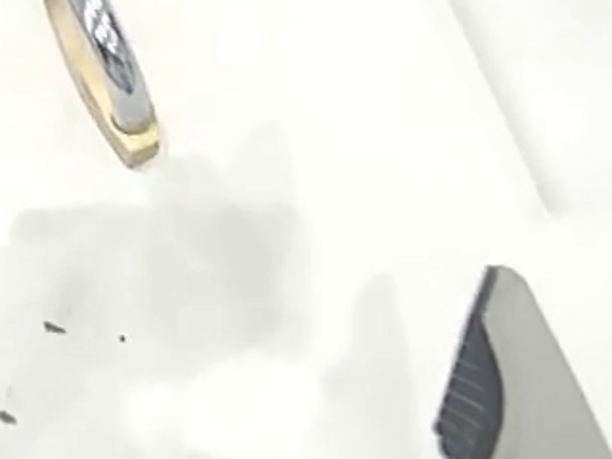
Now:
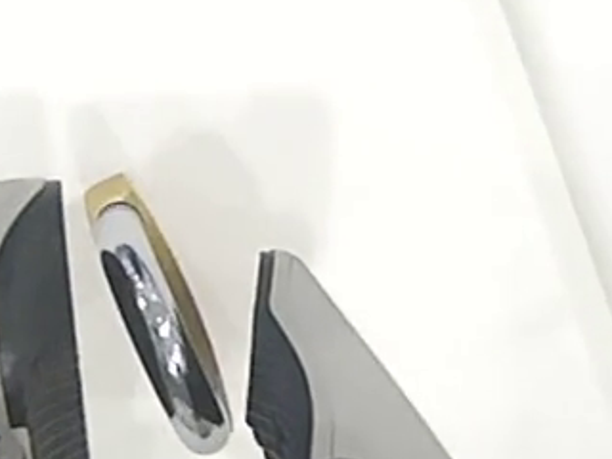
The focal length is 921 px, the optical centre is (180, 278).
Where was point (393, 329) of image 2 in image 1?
[303, 103]
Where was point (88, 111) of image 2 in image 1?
out of view
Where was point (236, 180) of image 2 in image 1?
out of view
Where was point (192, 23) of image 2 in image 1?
out of view
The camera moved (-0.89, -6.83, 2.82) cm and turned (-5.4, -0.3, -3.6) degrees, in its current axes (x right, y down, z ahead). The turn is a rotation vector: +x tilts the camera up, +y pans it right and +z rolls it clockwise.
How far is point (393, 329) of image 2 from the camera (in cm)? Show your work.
In image 1: (303, 103)
Lens distortion: small
With the camera's turn undone = (303, 103) rotated by (5.4, 0.3, 3.6) degrees = (324, 20)
Parallax in y = 20 − 329 = -309 px
Pixels from centre = 20 − 278 = -258 px
Depth = (focal length × move down − pixels from centre × move ahead) / parallax = (921 × (-6.83) − (-258) × 2.82) / (-309) = (-6290.43 − (-727.56)) / (-309) = -5562.87 / (-309) = 18.0 cm
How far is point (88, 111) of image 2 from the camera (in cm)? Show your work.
In image 1: out of view, so can't triangulate
Depth ≈ 17.0 cm
